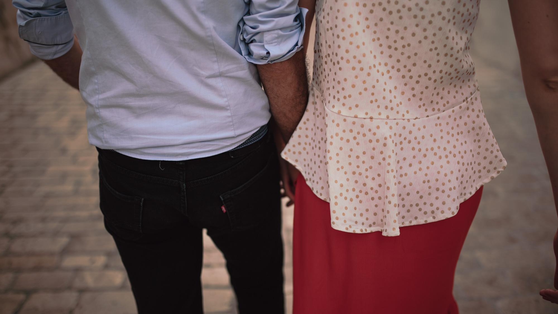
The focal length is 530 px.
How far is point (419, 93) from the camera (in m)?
1.01
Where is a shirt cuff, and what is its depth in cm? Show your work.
Location: (271, 37)
Endpoints: (240, 47), (305, 27)
Size in pixels = sqrt((305 - 240)^2 + (47 - 27)^2) = 68 px
Real size: about 13.3 cm
Depth = focal length * real size / size in pixels = 530 * 13.3 / 68 = 103.7 cm
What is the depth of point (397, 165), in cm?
102.5
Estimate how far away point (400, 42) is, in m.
0.97
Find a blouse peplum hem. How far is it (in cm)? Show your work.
Location: (393, 164)
Endpoints: (288, 161), (505, 162)
Size in pixels = sqrt((505 - 288)^2 + (162 - 161)^2) = 217 px
Real size: about 42.7 cm
Depth = focal length * real size / size in pixels = 530 * 42.7 / 217 = 104.3 cm
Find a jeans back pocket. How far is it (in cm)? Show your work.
Location: (254, 198)
Endpoints: (231, 227), (278, 167)
Size in pixels = sqrt((278 - 231)^2 + (227 - 167)^2) = 76 px
Real size: about 17.1 cm
Depth = focal length * real size / size in pixels = 530 * 17.1 / 76 = 119.2 cm
